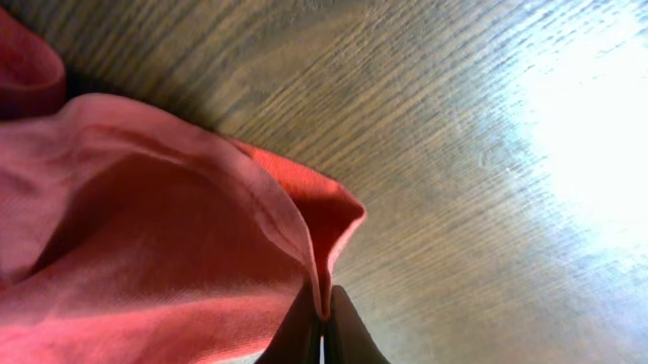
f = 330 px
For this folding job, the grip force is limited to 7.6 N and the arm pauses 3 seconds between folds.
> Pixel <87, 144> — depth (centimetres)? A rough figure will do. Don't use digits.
nine centimetres
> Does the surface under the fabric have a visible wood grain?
Yes, streaks of wood grain run across the surface.
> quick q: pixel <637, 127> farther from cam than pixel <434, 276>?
no
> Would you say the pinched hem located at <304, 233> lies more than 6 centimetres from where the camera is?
yes
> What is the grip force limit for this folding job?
The grip force is limited to 7.6 N.
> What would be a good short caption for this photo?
Gripper pinching red fabric on a wooden surface
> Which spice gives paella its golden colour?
Saffron
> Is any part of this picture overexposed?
Yes, a bright glare washes out part of the surface on the right side.
